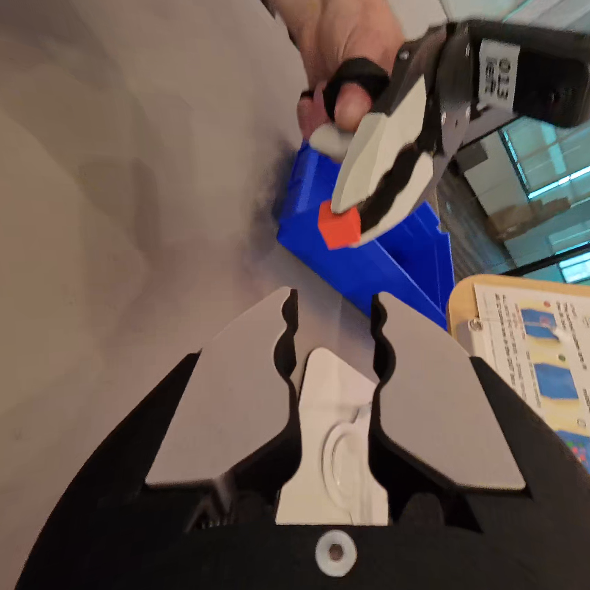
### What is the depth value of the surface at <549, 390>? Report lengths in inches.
Approximately 10.0 in

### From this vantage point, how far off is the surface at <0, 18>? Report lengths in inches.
Approximately 10.9 in

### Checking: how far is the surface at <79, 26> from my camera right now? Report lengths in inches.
Approximately 12.6 in

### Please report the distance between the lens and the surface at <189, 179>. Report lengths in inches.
Approximately 13.6 in

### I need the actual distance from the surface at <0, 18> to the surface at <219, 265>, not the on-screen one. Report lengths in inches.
Approximately 8.6 in

